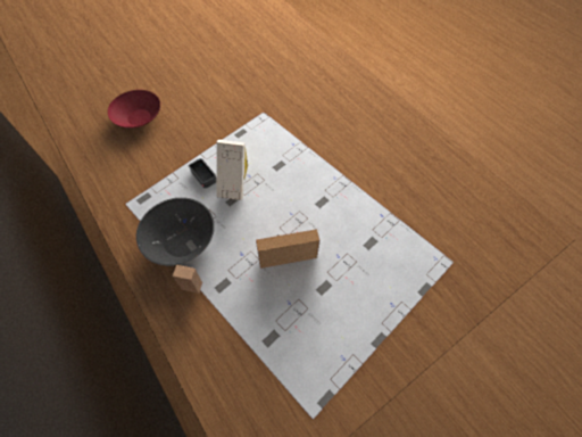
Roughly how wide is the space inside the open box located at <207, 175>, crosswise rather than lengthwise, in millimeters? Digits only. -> 34
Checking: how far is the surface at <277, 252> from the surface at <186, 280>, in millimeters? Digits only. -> 184
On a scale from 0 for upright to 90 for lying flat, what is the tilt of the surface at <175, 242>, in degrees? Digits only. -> 90
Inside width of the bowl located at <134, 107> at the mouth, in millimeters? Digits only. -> 137
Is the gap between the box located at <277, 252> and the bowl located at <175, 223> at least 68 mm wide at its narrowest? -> Yes
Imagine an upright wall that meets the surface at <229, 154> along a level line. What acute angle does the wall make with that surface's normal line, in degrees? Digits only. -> 56
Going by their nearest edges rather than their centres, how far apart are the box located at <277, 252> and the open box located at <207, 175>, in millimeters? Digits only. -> 226
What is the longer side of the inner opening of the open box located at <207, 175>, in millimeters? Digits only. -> 67
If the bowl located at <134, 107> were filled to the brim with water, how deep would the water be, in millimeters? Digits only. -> 36
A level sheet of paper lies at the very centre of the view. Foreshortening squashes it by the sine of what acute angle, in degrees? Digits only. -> 60
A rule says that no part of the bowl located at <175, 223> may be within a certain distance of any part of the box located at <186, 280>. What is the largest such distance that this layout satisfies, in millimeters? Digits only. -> 10
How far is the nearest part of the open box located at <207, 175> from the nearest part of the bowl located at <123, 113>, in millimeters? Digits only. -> 174
